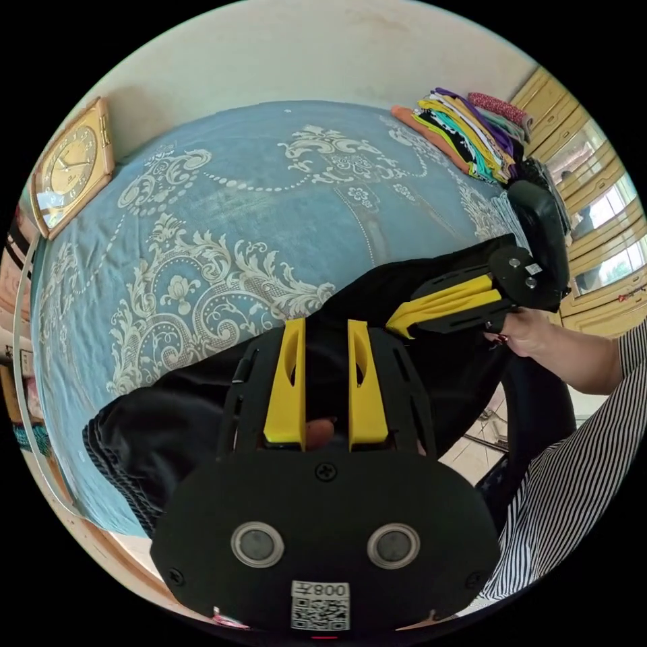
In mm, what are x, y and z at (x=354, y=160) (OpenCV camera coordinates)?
(77, -457, 387)

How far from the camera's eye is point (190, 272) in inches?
10.38

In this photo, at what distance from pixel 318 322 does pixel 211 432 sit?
0.214 meters

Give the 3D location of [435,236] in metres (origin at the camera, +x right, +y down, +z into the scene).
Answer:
(0.254, -0.218, 0.370)

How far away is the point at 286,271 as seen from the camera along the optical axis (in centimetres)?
29.3

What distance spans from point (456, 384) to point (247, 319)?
37.3cm

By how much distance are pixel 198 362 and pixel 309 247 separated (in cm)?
25.2

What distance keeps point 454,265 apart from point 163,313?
0.575 meters

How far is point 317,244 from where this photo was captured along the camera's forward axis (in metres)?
0.311

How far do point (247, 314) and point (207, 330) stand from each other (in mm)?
68

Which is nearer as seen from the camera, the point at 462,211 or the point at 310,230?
the point at 310,230

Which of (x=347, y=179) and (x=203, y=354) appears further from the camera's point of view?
(x=347, y=179)

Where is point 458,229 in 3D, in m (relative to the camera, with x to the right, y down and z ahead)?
(0.361, -0.274, 0.399)

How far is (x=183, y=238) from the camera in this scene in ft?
0.888

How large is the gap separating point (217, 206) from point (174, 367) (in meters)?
0.312

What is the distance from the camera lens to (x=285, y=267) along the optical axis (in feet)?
0.965

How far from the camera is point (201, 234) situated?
27.9cm

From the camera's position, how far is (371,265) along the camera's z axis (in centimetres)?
32.2

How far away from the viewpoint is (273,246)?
0.297 metres

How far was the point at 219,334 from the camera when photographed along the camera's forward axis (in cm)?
25.6

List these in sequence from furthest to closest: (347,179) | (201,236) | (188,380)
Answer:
(347,179), (201,236), (188,380)

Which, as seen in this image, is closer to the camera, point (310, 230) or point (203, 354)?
point (203, 354)

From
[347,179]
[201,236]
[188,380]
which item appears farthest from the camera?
[347,179]
